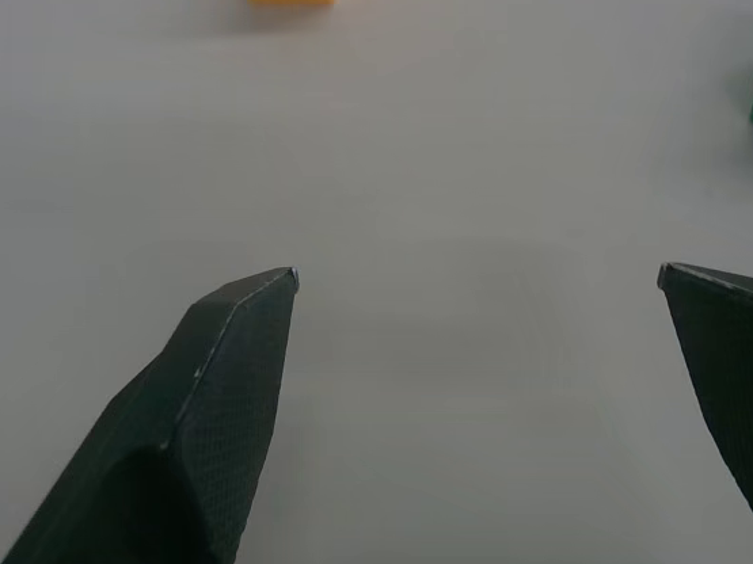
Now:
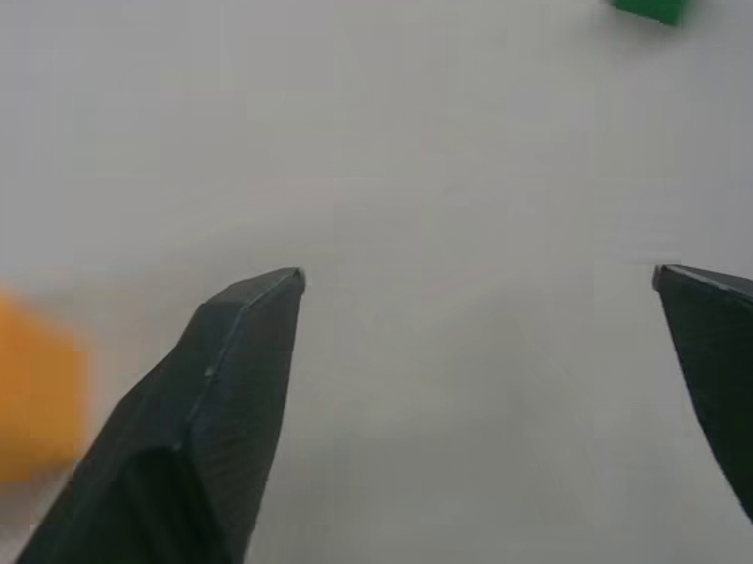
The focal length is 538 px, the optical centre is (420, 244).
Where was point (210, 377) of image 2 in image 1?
on the gripper
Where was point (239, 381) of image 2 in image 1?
on the gripper
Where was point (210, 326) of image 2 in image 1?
on the gripper
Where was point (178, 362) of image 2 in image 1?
on the gripper
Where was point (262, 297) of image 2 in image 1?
on the gripper
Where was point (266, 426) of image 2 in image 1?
on the gripper
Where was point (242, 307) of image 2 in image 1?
on the gripper
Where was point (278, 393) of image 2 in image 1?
on the gripper
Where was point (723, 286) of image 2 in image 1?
on the gripper
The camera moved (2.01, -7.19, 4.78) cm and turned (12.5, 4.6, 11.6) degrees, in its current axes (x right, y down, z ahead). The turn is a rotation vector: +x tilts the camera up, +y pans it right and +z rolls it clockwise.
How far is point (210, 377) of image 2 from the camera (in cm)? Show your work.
Match in image 1: it moves with the camera, so can't triangulate
Depth: about 6.2 cm
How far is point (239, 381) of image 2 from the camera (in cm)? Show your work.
Match in image 1: it moves with the camera, so can't triangulate
Depth: about 6.8 cm
